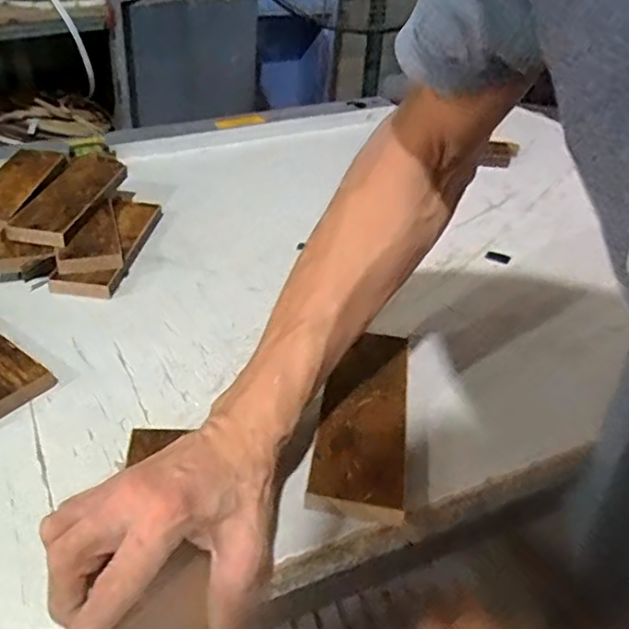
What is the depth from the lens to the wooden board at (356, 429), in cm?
44.3
